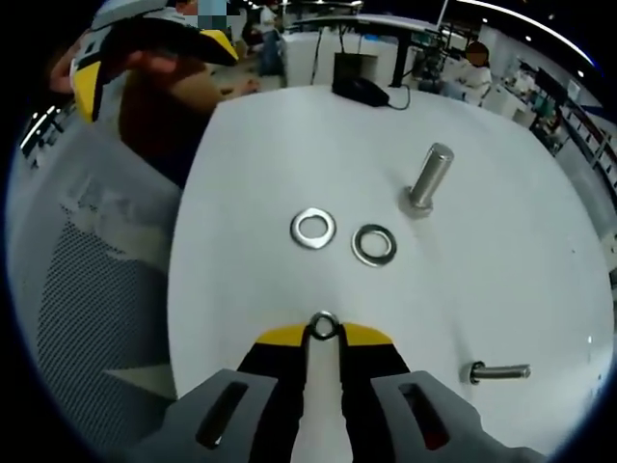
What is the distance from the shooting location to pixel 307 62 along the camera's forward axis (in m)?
1.370

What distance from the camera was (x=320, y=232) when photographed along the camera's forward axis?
160 millimetres

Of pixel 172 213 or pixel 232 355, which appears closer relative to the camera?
pixel 232 355

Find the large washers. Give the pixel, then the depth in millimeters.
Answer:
(313, 229), 162 millimeters

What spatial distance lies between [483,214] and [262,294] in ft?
0.770

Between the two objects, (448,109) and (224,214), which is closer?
(224,214)

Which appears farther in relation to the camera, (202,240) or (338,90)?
(338,90)

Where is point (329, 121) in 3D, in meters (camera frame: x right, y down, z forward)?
(0.018, -0.159, 0.252)

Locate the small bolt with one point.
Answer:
[500,370]

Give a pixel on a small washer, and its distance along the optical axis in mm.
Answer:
[325, 325], 124 mm

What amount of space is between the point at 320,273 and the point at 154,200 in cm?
20.2

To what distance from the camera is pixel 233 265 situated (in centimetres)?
14.7

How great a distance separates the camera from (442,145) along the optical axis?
0.117m

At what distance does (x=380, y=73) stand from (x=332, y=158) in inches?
79.55

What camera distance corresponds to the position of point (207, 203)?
180 mm

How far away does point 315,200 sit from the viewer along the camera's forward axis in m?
0.178

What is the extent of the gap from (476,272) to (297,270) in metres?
0.156

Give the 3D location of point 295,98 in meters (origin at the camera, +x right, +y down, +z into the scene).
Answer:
(-0.036, -0.240, 0.301)

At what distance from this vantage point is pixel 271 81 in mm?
2505

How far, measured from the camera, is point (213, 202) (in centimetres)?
18.0

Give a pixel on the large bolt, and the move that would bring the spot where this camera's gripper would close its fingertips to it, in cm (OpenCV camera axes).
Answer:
(429,182), offset (8.3, -10.2, 1.1)
